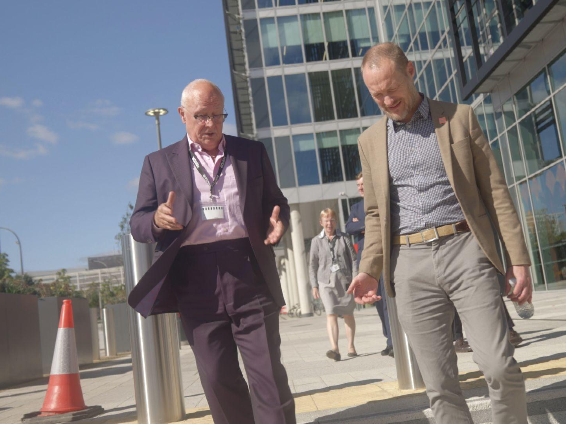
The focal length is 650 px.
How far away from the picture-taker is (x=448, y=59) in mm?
24147

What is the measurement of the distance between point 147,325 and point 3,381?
25.1 ft

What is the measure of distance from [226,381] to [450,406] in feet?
3.64

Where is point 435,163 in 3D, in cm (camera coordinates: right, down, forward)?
(74, -24, 312)

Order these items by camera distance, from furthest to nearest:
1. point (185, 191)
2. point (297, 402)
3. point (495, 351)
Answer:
1. point (297, 402)
2. point (185, 191)
3. point (495, 351)

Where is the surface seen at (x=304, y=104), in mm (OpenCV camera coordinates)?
(1080, -5423, 32420)

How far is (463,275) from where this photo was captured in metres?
2.94

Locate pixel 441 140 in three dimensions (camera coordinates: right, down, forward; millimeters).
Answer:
(762, -345, 3082)

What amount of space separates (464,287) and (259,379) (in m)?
1.09

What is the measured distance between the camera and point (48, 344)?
14465 millimetres

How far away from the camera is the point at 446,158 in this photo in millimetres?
3040

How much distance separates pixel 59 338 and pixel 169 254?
3.59 meters

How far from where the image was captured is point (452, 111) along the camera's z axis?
3.18 meters

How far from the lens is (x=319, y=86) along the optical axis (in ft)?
108

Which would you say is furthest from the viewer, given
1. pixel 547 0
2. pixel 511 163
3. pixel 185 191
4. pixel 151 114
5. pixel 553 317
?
pixel 151 114

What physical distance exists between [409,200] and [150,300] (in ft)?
4.57

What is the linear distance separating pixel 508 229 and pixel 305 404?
2.58 meters

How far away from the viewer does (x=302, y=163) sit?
31.7 m

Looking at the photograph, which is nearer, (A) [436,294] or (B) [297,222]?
(A) [436,294]

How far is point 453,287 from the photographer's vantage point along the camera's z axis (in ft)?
9.81

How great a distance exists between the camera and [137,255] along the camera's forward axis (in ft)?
16.6

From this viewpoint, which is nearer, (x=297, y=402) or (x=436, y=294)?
(x=436, y=294)

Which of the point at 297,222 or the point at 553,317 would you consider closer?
the point at 553,317
